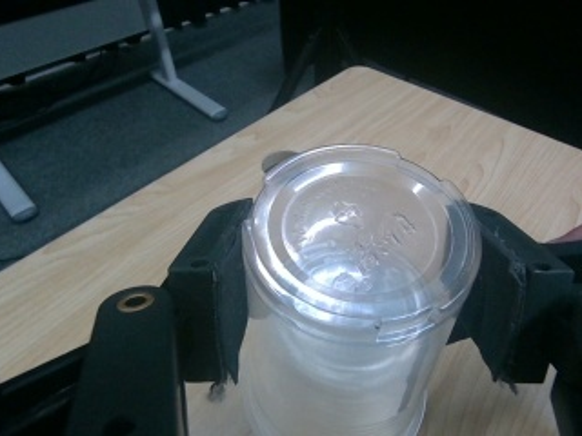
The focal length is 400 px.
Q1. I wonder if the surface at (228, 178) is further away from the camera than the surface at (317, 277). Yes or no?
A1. yes

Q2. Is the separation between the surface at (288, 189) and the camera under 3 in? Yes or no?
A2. no

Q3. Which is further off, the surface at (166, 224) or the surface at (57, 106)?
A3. surface at (57, 106)

